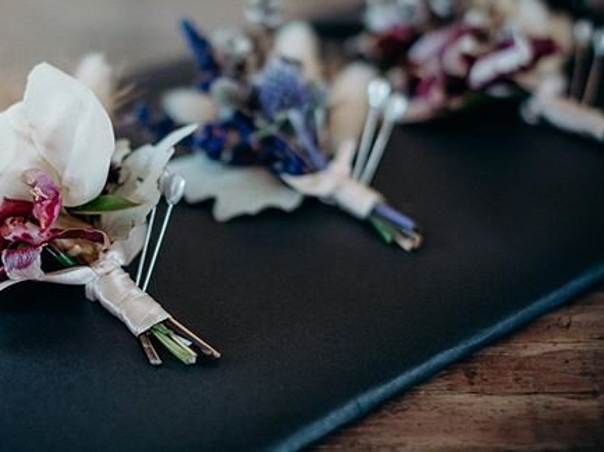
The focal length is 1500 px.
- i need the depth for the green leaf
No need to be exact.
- approximately 41 cm
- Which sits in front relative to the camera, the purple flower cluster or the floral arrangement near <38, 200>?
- the floral arrangement
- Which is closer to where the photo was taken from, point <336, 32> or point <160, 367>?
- point <160, 367>
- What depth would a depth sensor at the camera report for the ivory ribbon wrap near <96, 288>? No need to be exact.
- approximately 42 cm
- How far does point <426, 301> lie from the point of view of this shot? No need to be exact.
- approximately 43 cm
